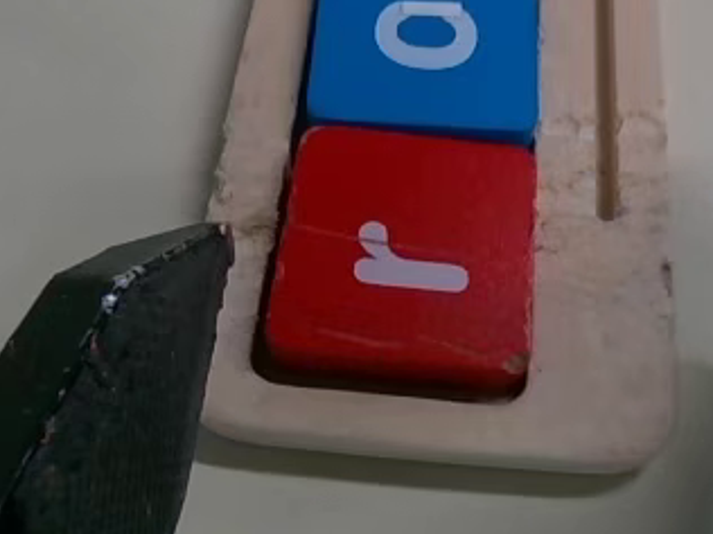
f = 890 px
> Pulling a blind down over this picture from the top, which disappears first: the red block seen at (402,262) or the blue block seen at (423,43)?
A. the blue block
B. the red block
A. the blue block
> Cutting away the image from the bottom up, is the red block seen at (402,262) gone before the blue block seen at (423,43)?
A. yes
B. no
A. yes
